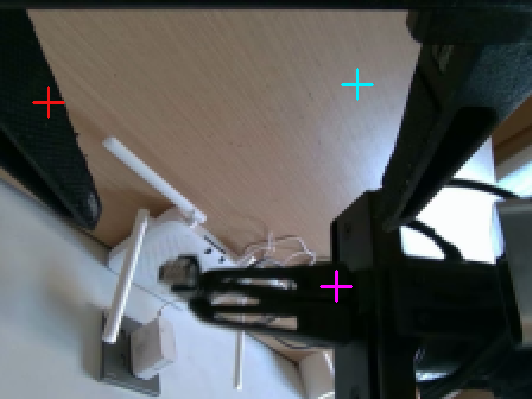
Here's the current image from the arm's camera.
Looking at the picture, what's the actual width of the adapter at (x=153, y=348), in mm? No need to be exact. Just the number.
52
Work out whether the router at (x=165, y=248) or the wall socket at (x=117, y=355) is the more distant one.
router
